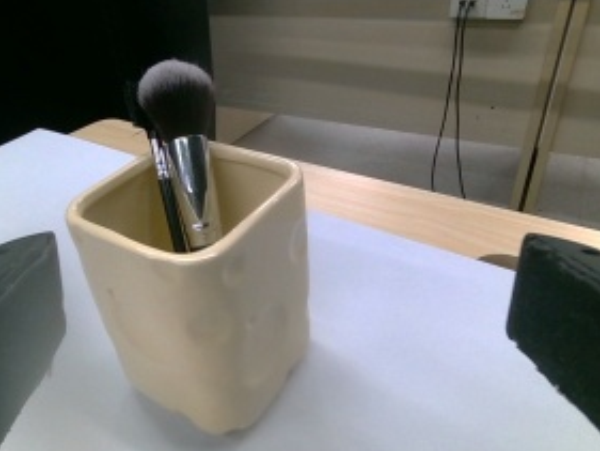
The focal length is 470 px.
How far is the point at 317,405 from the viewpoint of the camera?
0.749 feet

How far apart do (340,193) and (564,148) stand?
1.105m

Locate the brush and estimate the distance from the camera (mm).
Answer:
[178, 142], 206 mm

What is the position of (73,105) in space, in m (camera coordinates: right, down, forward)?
(-0.490, -0.260, 0.949)

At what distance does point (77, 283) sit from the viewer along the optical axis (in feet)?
1.012

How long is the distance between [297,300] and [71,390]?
0.133 metres

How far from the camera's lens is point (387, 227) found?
38.3cm

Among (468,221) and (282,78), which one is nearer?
(468,221)

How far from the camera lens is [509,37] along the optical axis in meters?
1.209

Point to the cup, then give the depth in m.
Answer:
(206, 291), 0.159 m

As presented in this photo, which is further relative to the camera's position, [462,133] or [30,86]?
[462,133]

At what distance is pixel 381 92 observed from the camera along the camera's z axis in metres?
1.433

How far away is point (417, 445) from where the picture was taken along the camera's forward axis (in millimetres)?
212

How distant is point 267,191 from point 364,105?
1.334 meters

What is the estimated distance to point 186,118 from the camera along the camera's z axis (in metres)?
0.207

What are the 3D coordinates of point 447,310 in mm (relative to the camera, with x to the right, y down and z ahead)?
(83, 49, 277)

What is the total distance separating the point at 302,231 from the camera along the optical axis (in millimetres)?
205

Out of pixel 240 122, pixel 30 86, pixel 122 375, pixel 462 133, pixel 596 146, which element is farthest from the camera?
pixel 240 122

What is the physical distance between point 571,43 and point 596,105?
168 millimetres
